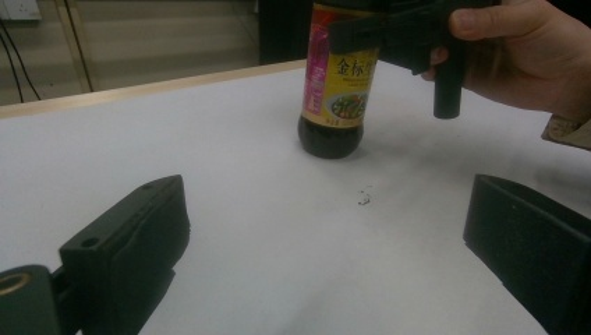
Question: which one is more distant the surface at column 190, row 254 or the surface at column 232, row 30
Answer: The surface at column 232, row 30

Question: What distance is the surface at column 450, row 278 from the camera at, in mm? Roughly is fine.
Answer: 190 mm

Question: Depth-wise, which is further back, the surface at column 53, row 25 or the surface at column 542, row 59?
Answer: The surface at column 53, row 25

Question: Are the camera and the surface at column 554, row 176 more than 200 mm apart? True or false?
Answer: True

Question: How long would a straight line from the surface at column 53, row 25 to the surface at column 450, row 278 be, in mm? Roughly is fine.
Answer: 1497 mm

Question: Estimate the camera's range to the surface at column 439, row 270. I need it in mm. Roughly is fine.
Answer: 195 mm

